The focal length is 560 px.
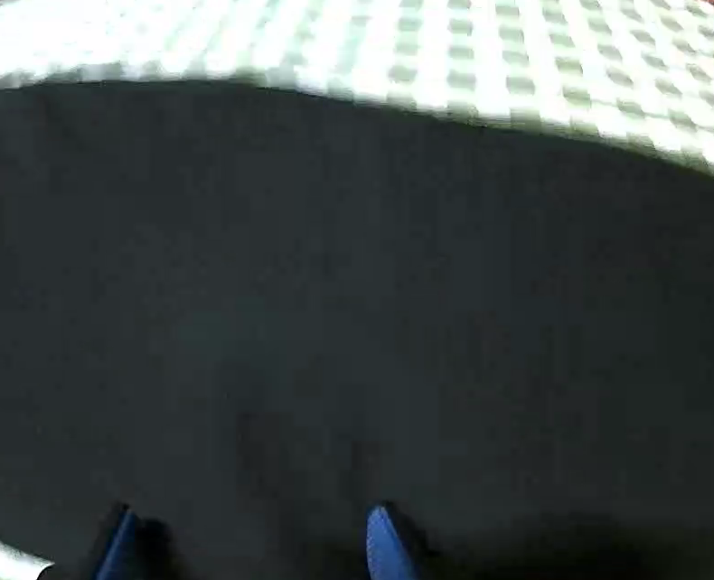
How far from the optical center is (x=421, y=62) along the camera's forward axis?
269mm

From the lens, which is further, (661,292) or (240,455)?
(661,292)

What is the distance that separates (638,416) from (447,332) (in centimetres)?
6.2

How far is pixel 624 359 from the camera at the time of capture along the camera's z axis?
6.01 inches

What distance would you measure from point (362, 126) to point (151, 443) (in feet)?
0.45

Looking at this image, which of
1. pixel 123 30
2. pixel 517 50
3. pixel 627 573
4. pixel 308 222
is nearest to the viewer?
pixel 627 573

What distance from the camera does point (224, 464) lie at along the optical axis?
14.0 centimetres

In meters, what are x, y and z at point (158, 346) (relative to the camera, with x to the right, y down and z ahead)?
(-0.060, 0.016, 0.161)

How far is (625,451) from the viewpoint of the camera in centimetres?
13.8

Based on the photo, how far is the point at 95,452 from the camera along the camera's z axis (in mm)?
144

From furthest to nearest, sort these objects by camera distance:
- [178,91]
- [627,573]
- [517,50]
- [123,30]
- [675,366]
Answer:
[123,30], [517,50], [178,91], [675,366], [627,573]

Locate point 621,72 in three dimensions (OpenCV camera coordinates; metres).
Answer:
(0.148, -0.122, 0.264)

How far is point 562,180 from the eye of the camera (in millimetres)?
189

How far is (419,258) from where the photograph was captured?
0.17 metres

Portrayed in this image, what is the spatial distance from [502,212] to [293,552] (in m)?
0.12

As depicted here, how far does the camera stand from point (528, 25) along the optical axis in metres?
0.29

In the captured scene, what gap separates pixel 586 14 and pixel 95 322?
1.080 ft

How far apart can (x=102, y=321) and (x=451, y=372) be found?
0.11 meters

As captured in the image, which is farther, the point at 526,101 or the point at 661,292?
the point at 526,101

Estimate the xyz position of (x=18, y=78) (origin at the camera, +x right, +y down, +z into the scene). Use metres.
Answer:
(-0.229, -0.164, 0.324)

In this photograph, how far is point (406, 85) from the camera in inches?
10.05

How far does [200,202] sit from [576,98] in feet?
0.61
